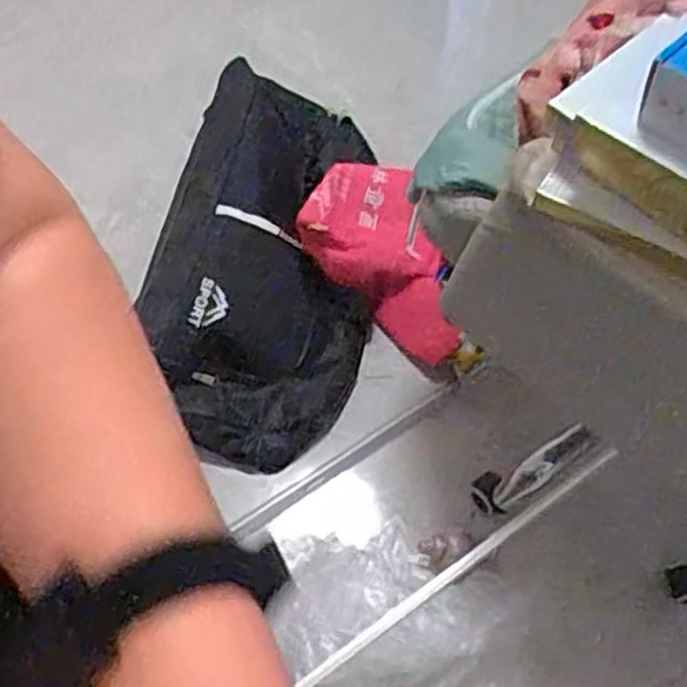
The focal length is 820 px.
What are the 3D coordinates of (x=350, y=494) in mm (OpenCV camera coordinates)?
(10, 228, 1228)

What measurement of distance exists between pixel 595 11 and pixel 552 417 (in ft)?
1.83

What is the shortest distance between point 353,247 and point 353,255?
0.076 ft

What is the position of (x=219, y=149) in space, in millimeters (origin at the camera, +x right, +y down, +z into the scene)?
(-232, -364, 1522)

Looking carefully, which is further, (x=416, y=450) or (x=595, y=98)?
(x=416, y=450)

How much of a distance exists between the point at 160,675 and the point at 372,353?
3.694 ft

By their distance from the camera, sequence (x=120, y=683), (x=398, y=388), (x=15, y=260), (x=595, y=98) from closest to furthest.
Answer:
(x=120, y=683)
(x=15, y=260)
(x=595, y=98)
(x=398, y=388)

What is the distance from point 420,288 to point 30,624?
0.94 meters

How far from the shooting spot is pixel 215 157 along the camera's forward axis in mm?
1520

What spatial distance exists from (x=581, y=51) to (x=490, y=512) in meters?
0.68

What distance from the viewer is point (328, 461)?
1.25m

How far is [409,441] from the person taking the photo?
4.172 ft

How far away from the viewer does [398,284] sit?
1328mm

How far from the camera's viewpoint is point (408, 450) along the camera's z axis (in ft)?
4.15

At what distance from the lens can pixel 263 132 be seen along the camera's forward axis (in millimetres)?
1538

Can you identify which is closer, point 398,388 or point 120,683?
point 120,683

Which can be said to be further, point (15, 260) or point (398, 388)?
point (398, 388)

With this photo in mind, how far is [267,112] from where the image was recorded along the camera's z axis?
4.976 feet

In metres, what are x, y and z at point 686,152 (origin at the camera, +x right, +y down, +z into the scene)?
(0.221, -0.123, 0.530)

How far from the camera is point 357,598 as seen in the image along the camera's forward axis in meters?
1.13

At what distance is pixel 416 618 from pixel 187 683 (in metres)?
0.95

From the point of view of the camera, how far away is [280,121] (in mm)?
1530

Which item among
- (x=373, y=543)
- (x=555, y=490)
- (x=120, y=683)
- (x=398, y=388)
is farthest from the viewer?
(x=398, y=388)
